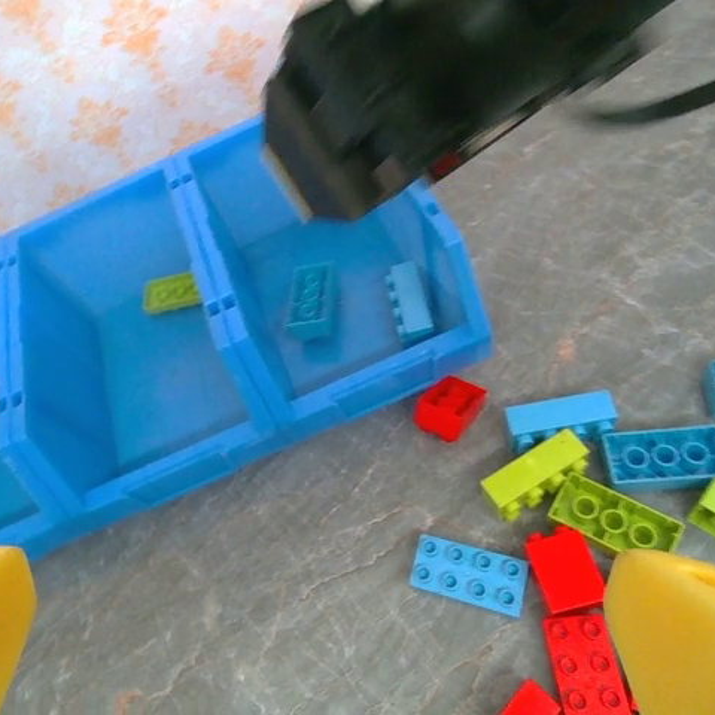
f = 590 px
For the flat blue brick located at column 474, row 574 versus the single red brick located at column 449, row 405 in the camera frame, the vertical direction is down.
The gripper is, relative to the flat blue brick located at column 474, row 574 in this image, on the left.
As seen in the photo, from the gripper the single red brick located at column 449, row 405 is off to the right.
